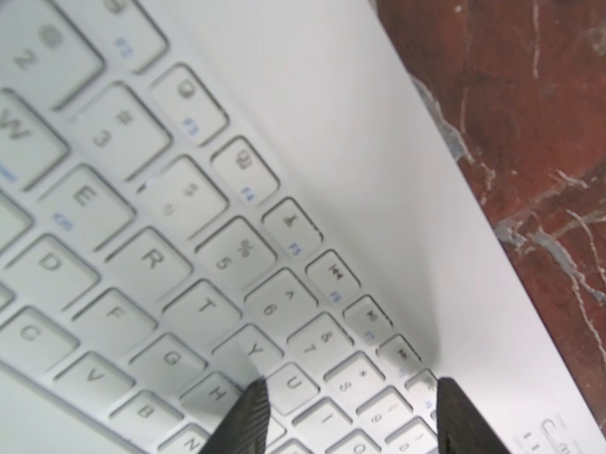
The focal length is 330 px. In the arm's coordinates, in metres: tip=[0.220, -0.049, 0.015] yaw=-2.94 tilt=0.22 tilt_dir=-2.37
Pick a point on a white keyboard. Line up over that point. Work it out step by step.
White keyboard: pixel (113, 262)
Going straight down, the gripper lands at: (348, 383)
Offset right in the picture ≈ -0.055 m
Offset up in the picture ≈ 0.043 m
Picture right, in the arm's axes = (cos(yaw), sin(yaw)) = (cos(-2.94), sin(-2.94)) = (-0.980, -0.200)
Picture up, in the arm's axes = (-sin(yaw), cos(yaw)) = (0.200, -0.980)
Move = offset right × picture right + offset up × picture up = -0.055 × (-0.980, -0.200) + 0.043 × (0.200, -0.980) = (0.062, -0.031) m
Target = tip + move = (0.220, -0.049) + (0.062, -0.031) = (0.282, -0.080) m
Distance to move = √(0.062² + (-0.031)²) = 0.069 m
Lined up before moving (within 0.02 m)? 0.069 ≥ 0.02, so no
